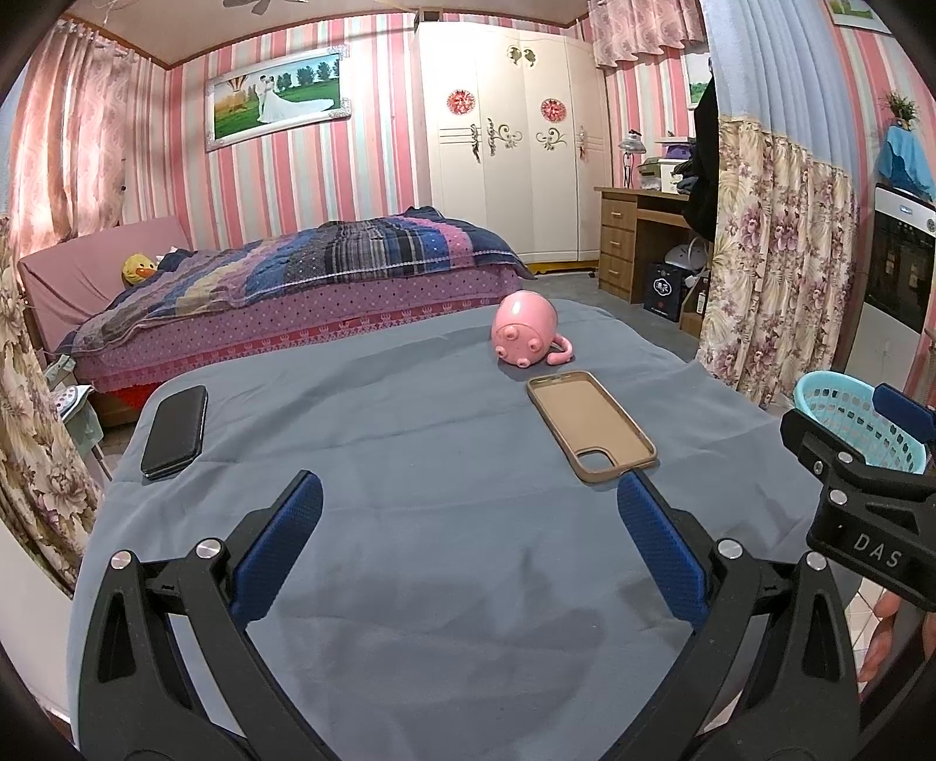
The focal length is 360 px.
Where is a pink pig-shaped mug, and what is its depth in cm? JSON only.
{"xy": [524, 331], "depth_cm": 39.8}
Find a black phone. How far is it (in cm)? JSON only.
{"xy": [176, 431], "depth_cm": 30.6}
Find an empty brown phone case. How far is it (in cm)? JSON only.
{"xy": [591, 425], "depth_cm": 31.5}
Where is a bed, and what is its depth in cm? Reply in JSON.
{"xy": [281, 276], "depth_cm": 113.4}
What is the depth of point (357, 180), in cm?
268.8
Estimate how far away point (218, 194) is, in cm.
232.7
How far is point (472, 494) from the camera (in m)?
0.257
